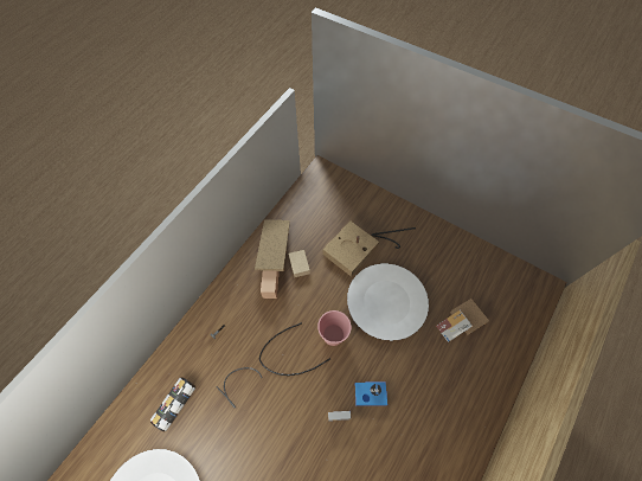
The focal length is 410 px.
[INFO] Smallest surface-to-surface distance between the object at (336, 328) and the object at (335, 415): 17.2cm
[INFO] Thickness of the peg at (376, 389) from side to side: 2.9cm
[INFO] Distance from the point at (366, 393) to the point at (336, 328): 19.7cm
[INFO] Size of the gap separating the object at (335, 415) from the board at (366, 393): 2.4cm
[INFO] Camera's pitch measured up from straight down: 27°
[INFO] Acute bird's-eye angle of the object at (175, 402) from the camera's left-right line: 60°
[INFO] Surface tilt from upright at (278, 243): 72°
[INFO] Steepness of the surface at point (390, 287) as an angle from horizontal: 1°
